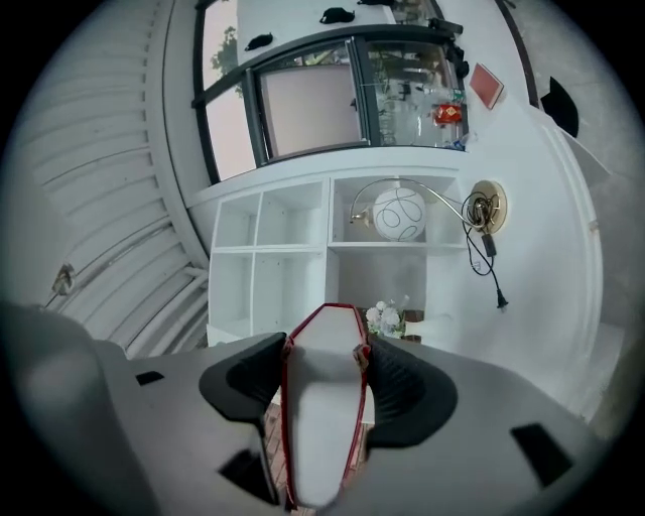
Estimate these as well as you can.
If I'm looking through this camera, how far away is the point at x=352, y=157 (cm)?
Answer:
75.2
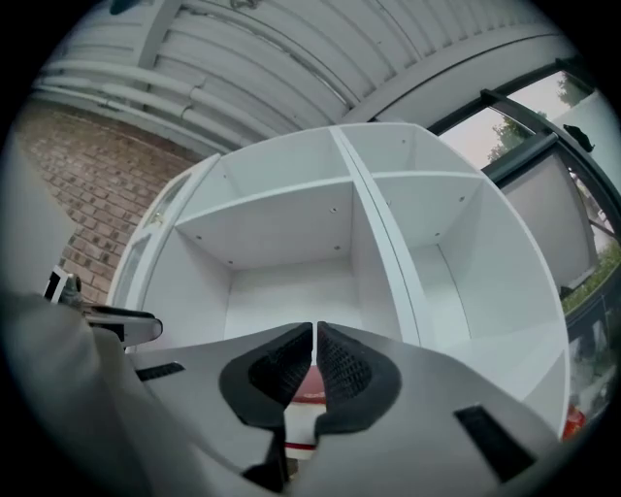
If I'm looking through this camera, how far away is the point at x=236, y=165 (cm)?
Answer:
48.3
